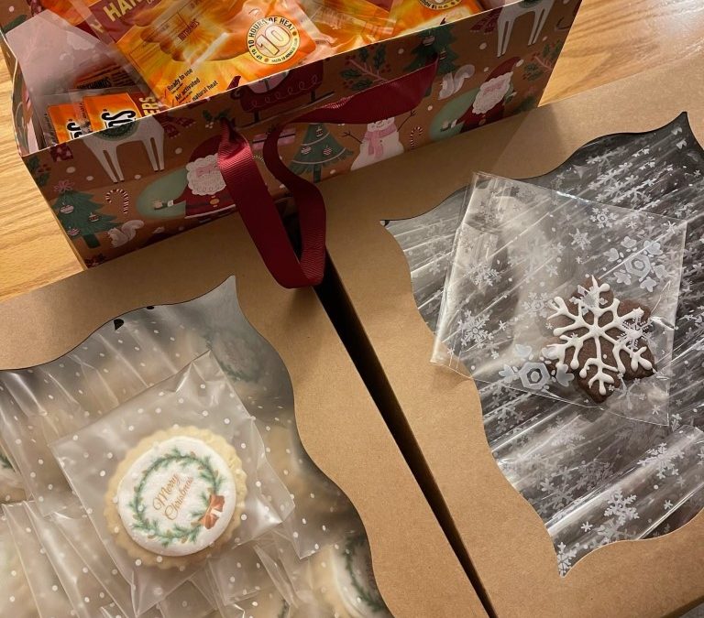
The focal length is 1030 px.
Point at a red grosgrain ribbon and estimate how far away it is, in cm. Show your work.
Pixel: (299, 186)
Edges: (253, 239), (434, 61)
Apparent size = √((434 - 253)² + (239 - 61)²) = 254 px
Real size ≈ 11.1 cm
Depth = focal length × real size / apparent size = 1030 × 11.1 / 254 = 45.0 cm
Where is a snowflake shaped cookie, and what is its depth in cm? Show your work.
Pixel: (599, 339)
Edges: (573, 296), (624, 379)
Apparent size = √((624 - 573)² + (379 - 296)²) = 97 px
Real size ≈ 4.6 cm
Depth = focal length × real size / apparent size = 1030 × 4.6 / 97 = 48.8 cm
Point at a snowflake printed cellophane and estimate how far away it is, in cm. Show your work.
Pixel: (548, 270)
Edges: (447, 277), (676, 299)
Apparent size = √((676 - 447)² + (299 - 277)²) = 230 px
Real size ≈ 11.2 cm
Depth = focal length × real size / apparent size = 1030 × 11.2 / 230 = 50.2 cm
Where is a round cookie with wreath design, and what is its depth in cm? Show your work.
Pixel: (176, 496)
Edges: (125, 547), (231, 445)
Apparent size = √((231 - 125)² + (547 - 445)²) = 147 px
Real size ≈ 6.3 cm
Depth = focal length × real size / apparent size = 1030 × 6.3 / 147 = 44.1 cm
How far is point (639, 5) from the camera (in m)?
0.591
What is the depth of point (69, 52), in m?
0.479
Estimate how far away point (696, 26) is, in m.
0.576
